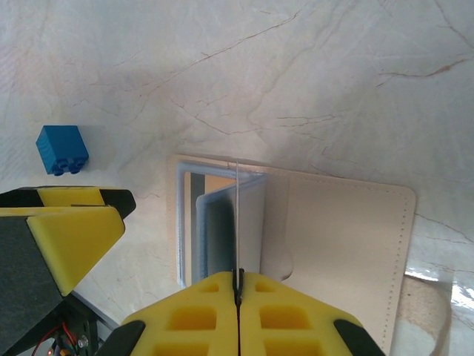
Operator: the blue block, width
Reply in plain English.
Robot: 42 mm, roughly.
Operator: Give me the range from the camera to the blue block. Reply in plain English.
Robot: I'd say 281 mm.
